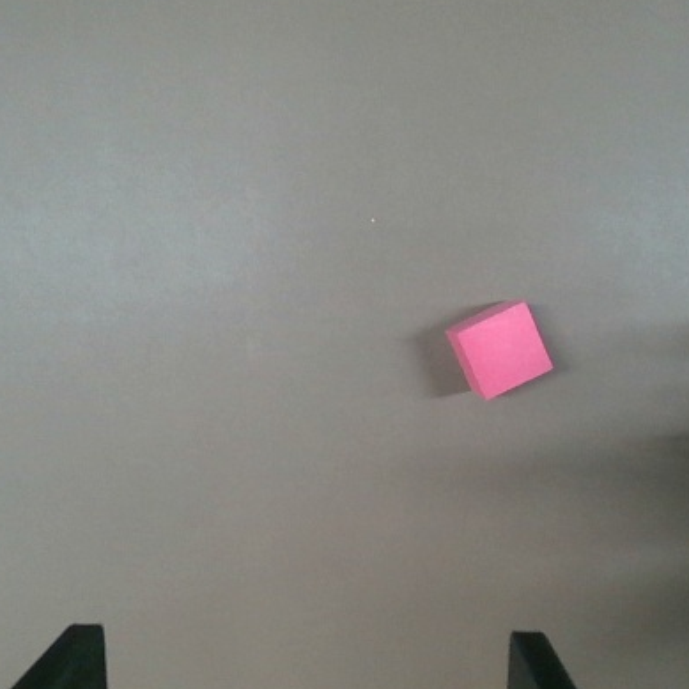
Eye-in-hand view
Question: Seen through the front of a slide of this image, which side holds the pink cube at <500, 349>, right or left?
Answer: Right.

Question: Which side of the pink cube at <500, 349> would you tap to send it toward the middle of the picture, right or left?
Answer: Right.

